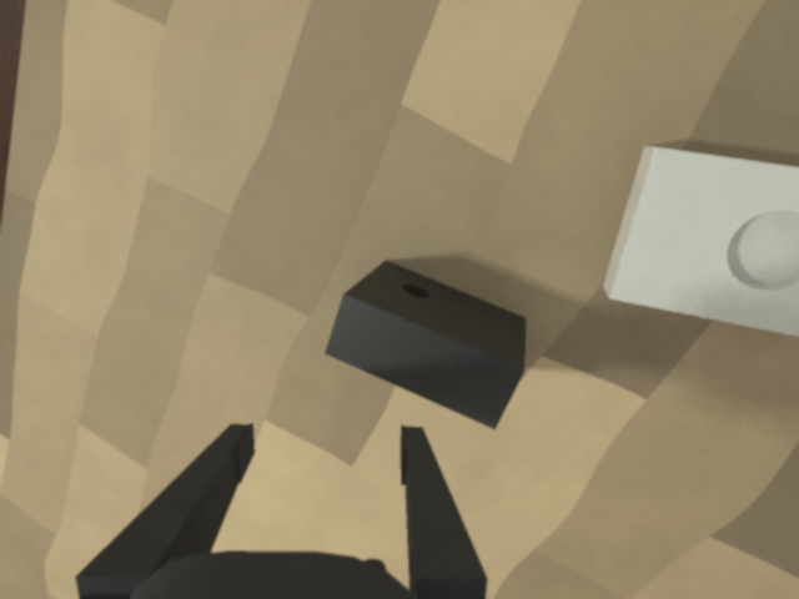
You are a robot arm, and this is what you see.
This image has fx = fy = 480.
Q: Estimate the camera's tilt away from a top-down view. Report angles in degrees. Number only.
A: 23
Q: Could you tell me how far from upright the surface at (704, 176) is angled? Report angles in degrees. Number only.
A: 90
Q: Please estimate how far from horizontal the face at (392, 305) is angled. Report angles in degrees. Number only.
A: 90
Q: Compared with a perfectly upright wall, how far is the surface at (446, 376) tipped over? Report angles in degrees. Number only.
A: 90
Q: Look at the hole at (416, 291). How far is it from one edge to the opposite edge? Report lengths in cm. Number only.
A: 1.2
